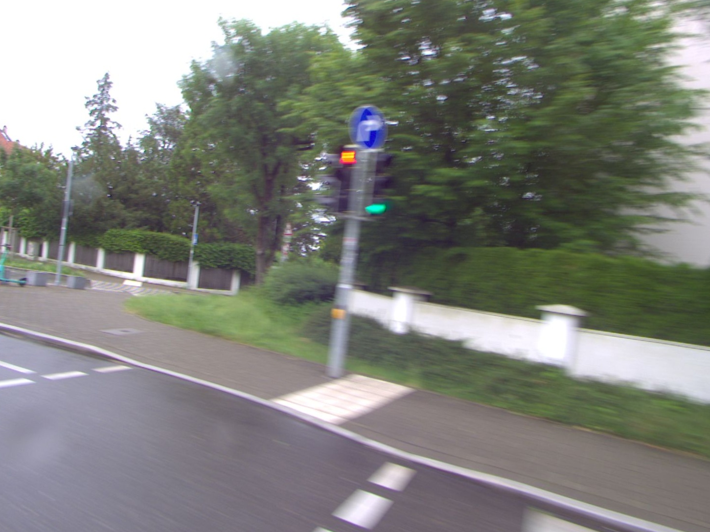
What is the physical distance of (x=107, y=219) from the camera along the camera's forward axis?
28018mm

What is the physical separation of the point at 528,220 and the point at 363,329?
138 inches

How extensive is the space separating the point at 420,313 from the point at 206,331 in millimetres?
4039

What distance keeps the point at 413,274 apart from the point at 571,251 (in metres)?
2.75

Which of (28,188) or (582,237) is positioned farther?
(28,188)

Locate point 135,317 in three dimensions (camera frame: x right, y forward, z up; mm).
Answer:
(-4900, 10409, -1098)

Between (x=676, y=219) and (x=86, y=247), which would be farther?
(x=86, y=247)

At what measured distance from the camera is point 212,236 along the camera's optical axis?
29.1m

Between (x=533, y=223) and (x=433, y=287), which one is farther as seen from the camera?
(x=533, y=223)

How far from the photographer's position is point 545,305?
7.67 m

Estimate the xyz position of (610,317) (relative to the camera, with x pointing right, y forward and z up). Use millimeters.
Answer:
(3609, 7172, -713)

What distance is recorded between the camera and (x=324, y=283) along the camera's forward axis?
1470cm

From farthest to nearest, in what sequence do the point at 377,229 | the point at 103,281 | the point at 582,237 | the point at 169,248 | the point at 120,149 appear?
the point at 120,149 → the point at 169,248 → the point at 103,281 → the point at 377,229 → the point at 582,237

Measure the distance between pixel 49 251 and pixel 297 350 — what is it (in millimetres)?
29897

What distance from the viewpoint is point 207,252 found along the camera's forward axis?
28670mm

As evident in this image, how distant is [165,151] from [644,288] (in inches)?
1496

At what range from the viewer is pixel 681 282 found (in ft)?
22.9

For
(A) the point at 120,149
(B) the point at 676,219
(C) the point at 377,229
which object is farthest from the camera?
(A) the point at 120,149

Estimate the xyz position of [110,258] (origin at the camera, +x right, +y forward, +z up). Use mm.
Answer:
(-14787, 28129, 422)

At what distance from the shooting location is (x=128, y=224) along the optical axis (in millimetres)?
28150

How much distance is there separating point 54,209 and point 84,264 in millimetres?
3634

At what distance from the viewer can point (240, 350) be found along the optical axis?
8.05 meters

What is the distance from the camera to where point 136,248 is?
89.9 feet
